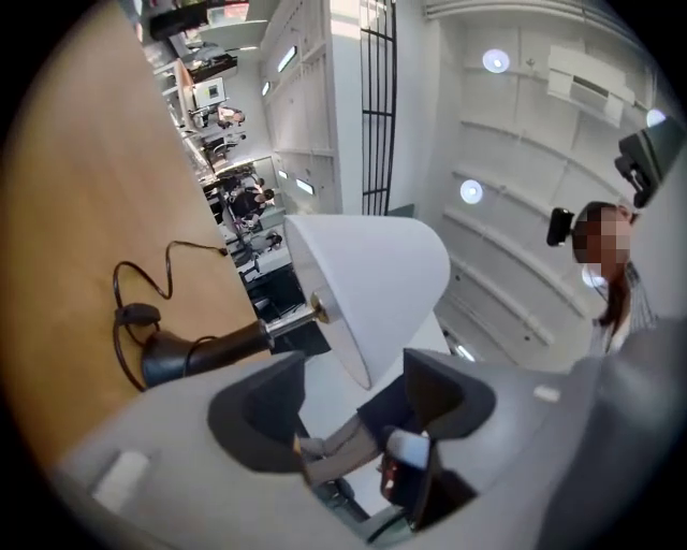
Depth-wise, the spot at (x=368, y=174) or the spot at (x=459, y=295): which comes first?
The spot at (x=368, y=174).
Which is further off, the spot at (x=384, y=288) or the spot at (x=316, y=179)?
The spot at (x=316, y=179).
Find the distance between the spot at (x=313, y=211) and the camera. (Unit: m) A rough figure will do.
4.1 m.
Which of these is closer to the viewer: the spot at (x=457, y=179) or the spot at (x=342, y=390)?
The spot at (x=342, y=390).
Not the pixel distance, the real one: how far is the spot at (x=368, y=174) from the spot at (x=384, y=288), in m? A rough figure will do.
3.3 m.
